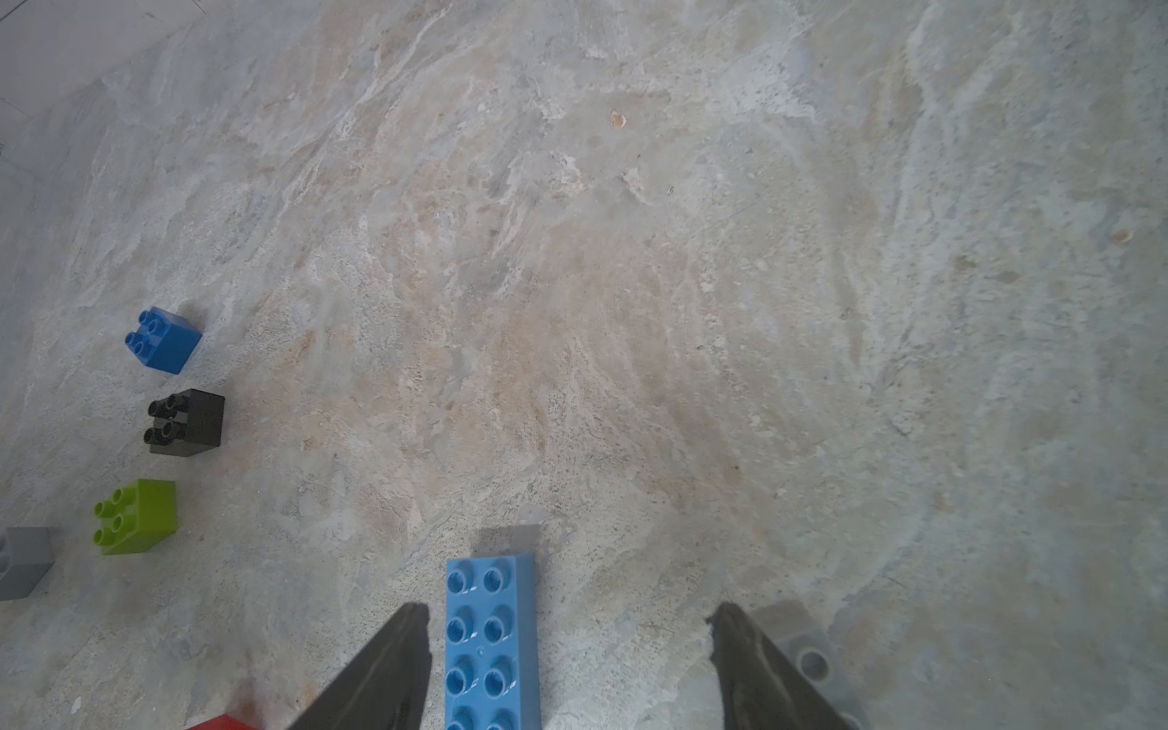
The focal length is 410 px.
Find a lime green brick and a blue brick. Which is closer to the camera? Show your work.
Lime green brick: at (140, 518), depth ≈ 24.2 cm
Blue brick: at (493, 660), depth ≈ 15.5 cm
Compare the depths: 15.5 < 24.2
Closer to the camera: blue brick
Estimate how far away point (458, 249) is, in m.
0.240
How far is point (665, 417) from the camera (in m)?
0.176
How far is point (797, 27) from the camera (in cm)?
20.5
